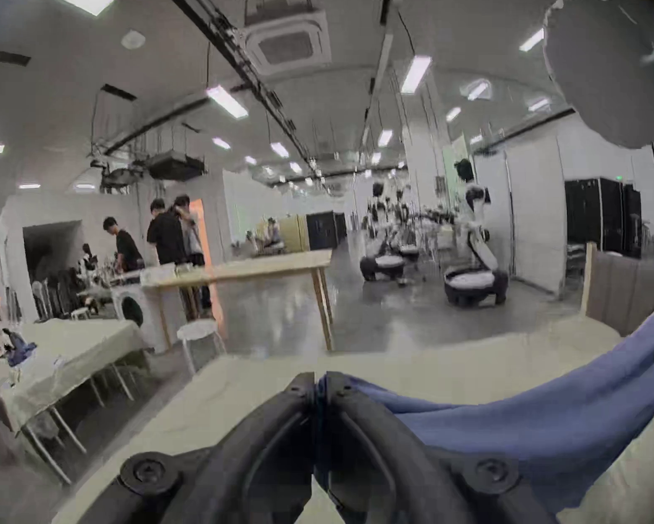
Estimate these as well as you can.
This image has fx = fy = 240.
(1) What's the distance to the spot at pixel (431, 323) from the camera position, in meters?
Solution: 2.121 meters
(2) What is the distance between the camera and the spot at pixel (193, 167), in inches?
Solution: 226.2 inches
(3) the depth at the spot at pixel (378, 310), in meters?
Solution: 2.674 meters
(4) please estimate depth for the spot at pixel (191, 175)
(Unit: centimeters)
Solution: 611.8 centimeters
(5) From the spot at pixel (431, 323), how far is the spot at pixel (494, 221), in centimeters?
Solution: 223.4 centimeters
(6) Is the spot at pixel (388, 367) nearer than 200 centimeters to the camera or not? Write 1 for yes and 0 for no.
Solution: 1
